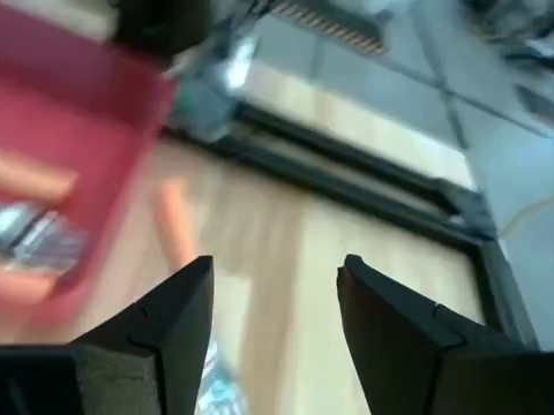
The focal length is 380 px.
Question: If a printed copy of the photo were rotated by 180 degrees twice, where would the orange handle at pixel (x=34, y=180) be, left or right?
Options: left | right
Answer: left

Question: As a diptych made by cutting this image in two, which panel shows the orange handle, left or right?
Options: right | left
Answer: left

